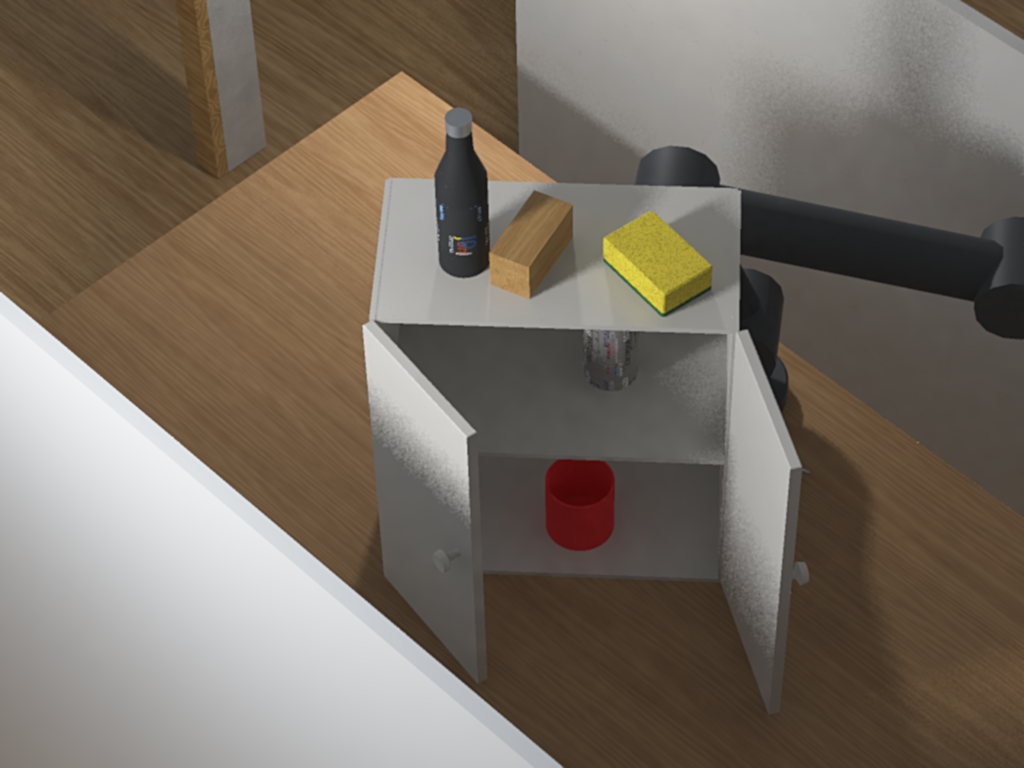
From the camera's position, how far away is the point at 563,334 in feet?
12.132

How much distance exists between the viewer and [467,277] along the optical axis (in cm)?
343.9

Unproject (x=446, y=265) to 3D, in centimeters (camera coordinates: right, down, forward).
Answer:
(-7.5, -13.6, 343.5)

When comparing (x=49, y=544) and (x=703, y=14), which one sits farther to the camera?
(x=703, y=14)

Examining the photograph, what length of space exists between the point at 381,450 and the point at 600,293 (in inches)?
13.33

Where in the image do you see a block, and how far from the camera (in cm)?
(531, 244), 339.8 cm

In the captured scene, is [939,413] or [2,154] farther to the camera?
[2,154]

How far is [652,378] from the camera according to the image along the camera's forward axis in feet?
11.975

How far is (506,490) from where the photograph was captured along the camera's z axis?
12.616 ft

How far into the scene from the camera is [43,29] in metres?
5.414

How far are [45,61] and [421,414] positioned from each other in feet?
7.229

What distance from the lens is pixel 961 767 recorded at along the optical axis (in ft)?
11.730

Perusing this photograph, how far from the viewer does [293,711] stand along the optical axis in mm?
3330

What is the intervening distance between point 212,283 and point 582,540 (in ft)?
2.239

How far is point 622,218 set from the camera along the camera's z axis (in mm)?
3496

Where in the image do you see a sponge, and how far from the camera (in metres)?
[657, 263], 3.396 metres

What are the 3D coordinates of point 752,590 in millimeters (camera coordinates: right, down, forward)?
(287, 246, 3573)

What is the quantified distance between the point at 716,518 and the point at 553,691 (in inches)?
13.04

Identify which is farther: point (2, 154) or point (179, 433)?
point (2, 154)
